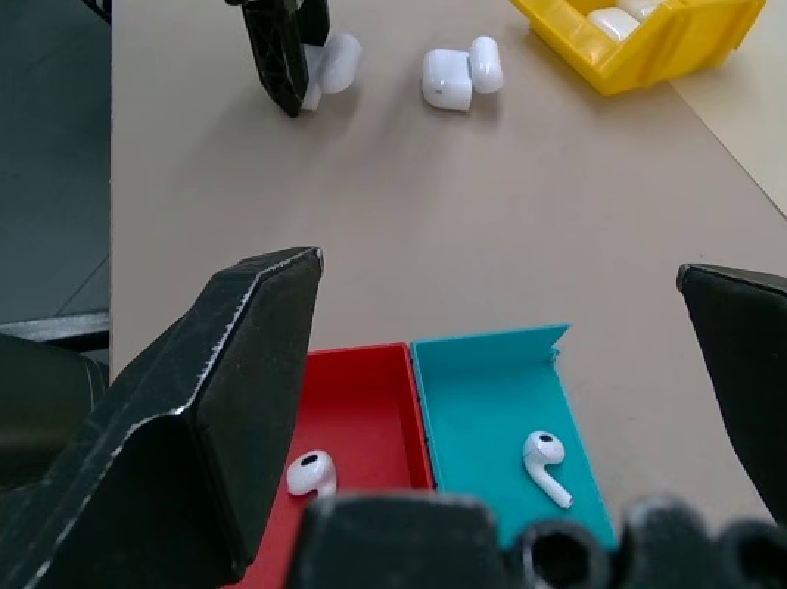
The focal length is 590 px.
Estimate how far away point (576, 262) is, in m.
0.319
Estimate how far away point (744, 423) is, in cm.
8.3
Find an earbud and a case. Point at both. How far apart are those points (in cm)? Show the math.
Earbud: at (544, 448), depth ≈ 23.4 cm
Case: at (338, 62), depth ≈ 35.0 cm
Gap across the image ≈ 21.8 cm
Depth gap = 35.0 - 23.4 = 11.6 cm
Straight-line distance = sqrt(gap across the image^2 + depth gap^2) = sqrt(21.8^2 + 11.6^2) = 24.7 cm
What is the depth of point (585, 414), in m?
0.260
